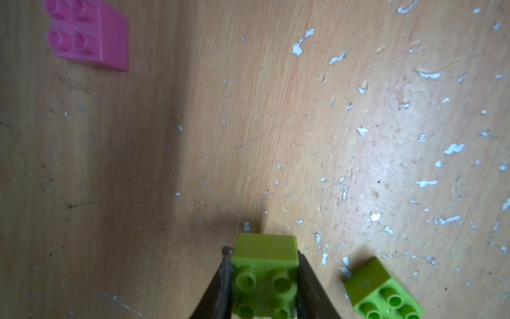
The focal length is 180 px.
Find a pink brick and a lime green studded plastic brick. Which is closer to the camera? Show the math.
Pink brick: at (87, 34), depth ~ 10.1 cm
Lime green studded plastic brick: at (264, 256), depth ~ 8.0 cm
Compare the depths: 8.0 < 10.1
Closer to the camera: lime green studded plastic brick
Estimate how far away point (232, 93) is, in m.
0.118
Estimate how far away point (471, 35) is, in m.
0.100
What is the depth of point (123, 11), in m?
0.115
